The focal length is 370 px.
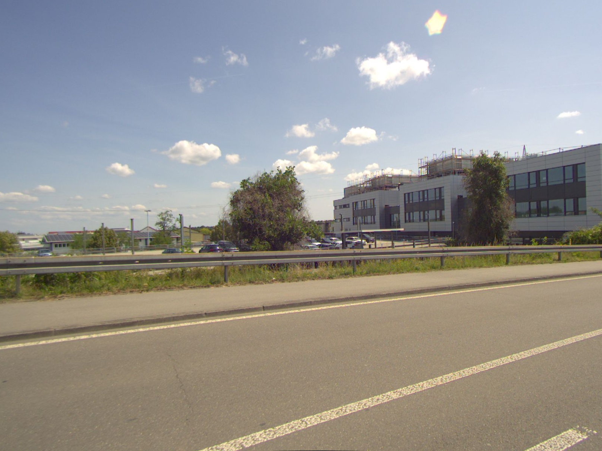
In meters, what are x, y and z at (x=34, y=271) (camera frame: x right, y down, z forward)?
(-5.00, 0.82, 7.22)

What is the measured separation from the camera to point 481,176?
18.8 meters

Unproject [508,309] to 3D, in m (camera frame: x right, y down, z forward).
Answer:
(3.74, 1.45, 6.48)

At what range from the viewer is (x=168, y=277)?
29.8 feet

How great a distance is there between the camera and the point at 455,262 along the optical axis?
13787 millimetres

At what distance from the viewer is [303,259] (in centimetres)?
1029

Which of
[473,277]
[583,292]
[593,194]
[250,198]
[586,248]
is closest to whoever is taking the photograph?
[583,292]

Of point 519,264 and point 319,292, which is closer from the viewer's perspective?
point 319,292

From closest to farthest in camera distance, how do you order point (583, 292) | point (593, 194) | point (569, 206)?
point (583, 292), point (593, 194), point (569, 206)

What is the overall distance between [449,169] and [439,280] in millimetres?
74871

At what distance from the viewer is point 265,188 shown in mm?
13550

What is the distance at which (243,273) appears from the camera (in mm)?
9959

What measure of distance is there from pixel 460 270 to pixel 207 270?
769 centimetres

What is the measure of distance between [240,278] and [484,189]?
568 inches

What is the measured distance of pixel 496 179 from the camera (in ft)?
61.5

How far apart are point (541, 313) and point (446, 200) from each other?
70261mm

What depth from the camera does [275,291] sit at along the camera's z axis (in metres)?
7.87

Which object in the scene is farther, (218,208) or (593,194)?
(593,194)

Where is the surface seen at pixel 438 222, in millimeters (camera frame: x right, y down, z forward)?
(28064, -587, 74532)

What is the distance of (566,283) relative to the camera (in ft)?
31.5

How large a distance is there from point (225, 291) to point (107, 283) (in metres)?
2.59

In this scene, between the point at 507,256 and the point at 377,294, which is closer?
the point at 377,294

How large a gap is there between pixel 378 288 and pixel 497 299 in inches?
96.7
